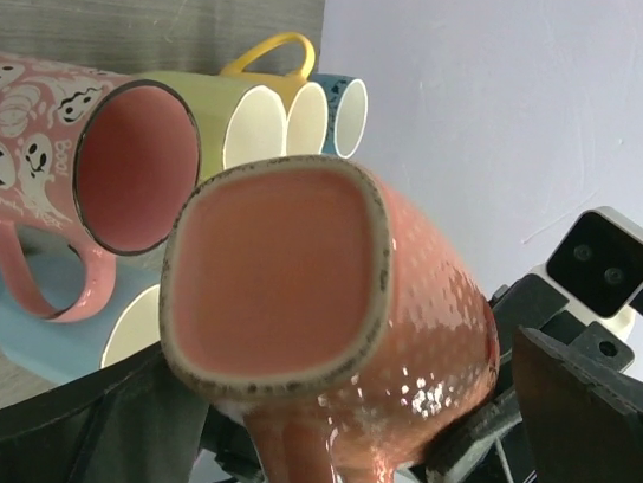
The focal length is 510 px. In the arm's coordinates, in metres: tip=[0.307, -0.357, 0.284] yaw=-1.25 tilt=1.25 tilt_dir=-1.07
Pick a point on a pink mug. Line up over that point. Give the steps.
Pink mug: pixel (52, 142)
Spot straight below the gripper: (362, 330)
Offset right in the picture ≈ 0.049 m, ignoring height (the point only appears left of the landing spot because of the viewpoint)
Offset up in the picture ≈ 0.013 m
Picture right, in the arm's axes = (cos(yaw), sin(yaw)) = (cos(-1.25), sin(-1.25)) = (0.315, -0.949)
Picture up, in the arm's axes = (-sin(yaw), cos(yaw)) = (0.949, 0.315)
Move = offset right × picture right + offset up × picture up = 0.049 × (0.315, -0.949) + 0.013 × (0.949, 0.315) = (0.028, -0.042) m
Target = tip + move = (0.307, -0.357) + (0.028, -0.042) = (0.335, -0.399) m
Distance to move = √(0.028² + (-0.042)²) = 0.050 m
Lined up before the move (within 0.02 m)? 0.050 ≥ 0.02, so no
